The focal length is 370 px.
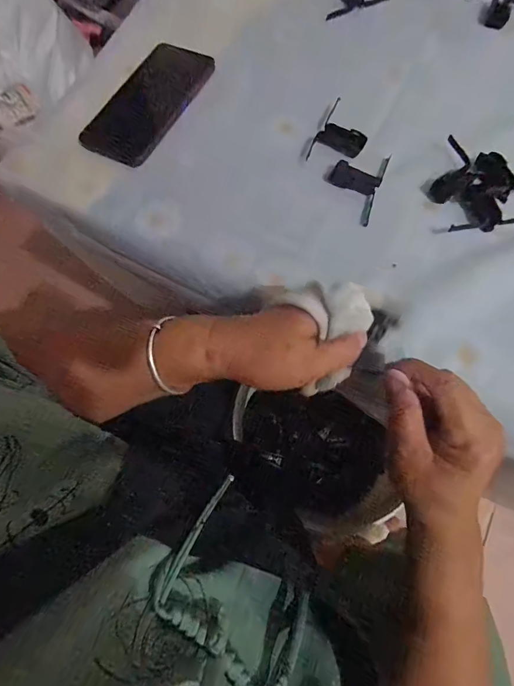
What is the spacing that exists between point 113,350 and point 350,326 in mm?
188

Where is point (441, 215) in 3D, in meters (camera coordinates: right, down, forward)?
(0.174, -0.122, 0.343)

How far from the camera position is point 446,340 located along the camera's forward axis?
1.042ft

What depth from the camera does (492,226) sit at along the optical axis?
334 mm

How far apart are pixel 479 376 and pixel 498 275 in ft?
0.302

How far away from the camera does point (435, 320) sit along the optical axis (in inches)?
12.63

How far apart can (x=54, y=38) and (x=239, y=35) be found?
61.9cm

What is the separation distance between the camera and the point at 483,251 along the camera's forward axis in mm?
329

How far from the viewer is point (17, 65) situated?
2.499ft

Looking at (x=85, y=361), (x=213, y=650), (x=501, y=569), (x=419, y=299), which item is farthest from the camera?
(x=501, y=569)

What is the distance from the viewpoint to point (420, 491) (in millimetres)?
234

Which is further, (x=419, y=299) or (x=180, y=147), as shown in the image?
(x=180, y=147)

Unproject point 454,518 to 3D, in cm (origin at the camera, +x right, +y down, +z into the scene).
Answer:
(12.1, 10.7, 22.7)

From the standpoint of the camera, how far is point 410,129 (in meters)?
0.376

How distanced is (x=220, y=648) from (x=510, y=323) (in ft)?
1.035

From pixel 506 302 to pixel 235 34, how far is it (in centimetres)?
42.8

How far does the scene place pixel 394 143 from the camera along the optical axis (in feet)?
1.218

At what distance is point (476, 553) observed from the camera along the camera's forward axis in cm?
24.5

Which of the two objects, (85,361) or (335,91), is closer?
(85,361)

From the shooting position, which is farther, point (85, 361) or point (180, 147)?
point (180, 147)

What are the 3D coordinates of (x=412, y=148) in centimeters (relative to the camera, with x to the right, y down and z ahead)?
(15.8, -19.8, 36.8)

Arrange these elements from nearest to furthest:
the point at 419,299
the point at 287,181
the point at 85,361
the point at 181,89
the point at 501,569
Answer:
the point at 85,361 < the point at 419,299 < the point at 287,181 < the point at 181,89 < the point at 501,569

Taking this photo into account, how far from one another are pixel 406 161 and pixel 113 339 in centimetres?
32.7
